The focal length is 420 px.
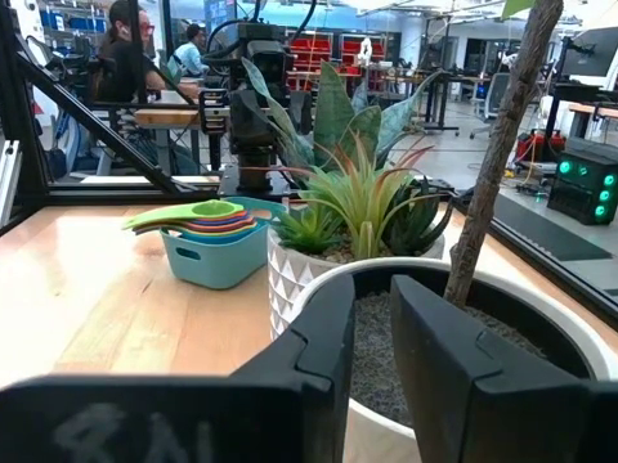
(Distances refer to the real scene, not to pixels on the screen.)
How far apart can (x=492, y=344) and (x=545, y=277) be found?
0.51m

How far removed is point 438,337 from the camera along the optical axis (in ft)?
0.24

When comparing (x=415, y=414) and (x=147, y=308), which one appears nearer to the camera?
(x=415, y=414)

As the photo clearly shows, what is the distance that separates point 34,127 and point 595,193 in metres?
3.26

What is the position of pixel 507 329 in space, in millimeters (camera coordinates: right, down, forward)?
(107, 53, 216)

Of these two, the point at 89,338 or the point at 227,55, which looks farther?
the point at 227,55

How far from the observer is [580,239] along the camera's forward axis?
2.60 m

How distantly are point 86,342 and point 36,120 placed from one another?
45.2 cm

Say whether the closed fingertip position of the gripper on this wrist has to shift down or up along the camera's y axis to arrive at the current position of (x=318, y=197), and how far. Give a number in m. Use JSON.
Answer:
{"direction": "up", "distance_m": 0.042}

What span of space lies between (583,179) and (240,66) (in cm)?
310.7

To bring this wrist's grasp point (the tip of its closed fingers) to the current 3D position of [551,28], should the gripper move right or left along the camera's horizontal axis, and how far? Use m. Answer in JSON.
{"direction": "right", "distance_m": 0.065}

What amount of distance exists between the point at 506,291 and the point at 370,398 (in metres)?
0.10

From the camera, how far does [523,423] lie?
4.7cm

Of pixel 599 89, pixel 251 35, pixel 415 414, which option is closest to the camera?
pixel 415 414

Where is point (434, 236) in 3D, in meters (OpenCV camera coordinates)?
(0.089, 0.003, 0.289)

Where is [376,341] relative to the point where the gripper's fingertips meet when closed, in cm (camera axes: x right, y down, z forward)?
(1.7, 3.5, 9.1)

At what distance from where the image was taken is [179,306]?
0.43m

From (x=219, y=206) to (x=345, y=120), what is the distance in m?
0.19

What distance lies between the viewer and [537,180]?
3.44 metres

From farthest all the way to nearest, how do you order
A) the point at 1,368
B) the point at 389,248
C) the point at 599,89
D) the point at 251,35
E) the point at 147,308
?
the point at 599,89
the point at 251,35
the point at 147,308
the point at 1,368
the point at 389,248

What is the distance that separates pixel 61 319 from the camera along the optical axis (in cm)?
40.8

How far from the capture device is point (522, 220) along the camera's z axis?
2.92 m

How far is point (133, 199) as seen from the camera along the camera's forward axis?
71.9 centimetres

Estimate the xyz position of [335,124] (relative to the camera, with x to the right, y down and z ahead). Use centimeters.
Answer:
(2.5, -9.9, 38.1)

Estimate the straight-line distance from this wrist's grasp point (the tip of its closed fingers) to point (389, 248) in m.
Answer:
0.17

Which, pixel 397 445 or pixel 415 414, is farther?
pixel 397 445

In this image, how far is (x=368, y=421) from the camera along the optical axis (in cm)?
13.1
